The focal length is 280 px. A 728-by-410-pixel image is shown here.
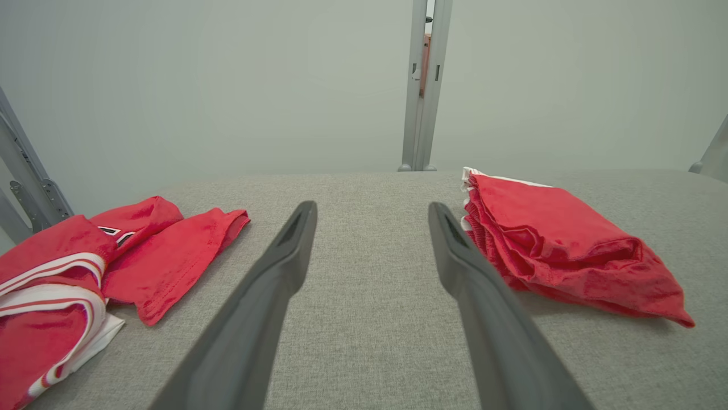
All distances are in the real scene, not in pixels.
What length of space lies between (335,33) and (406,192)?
43.8 cm

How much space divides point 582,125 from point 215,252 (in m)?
0.91

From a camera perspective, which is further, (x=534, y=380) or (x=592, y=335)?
(x=592, y=335)

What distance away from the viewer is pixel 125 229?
27.5cm

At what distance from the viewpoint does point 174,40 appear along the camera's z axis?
0.60 metres

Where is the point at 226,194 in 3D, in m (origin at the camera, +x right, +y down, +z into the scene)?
(-0.198, -0.001, 0.397)

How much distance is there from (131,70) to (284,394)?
2.549 feet

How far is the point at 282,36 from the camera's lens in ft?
2.00

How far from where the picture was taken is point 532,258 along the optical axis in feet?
0.67

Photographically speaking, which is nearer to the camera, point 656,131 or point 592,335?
point 592,335

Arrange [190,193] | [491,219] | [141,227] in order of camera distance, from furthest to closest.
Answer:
[190,193], [141,227], [491,219]

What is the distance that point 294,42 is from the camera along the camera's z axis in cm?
61.8

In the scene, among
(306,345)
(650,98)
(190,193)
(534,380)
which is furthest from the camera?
(650,98)

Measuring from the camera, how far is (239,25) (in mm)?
594

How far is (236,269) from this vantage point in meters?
0.27

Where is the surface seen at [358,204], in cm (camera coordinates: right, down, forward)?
(-0.8, 1.2, 36.0)

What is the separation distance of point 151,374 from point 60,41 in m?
0.81

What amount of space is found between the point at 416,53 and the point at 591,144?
0.57 m

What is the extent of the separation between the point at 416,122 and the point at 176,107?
0.60m

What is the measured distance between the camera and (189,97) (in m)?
0.66

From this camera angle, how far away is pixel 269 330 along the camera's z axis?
0.06 meters

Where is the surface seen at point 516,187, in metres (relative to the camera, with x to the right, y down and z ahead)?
(0.165, -0.009, 0.301)

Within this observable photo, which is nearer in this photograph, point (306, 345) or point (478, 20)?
point (306, 345)
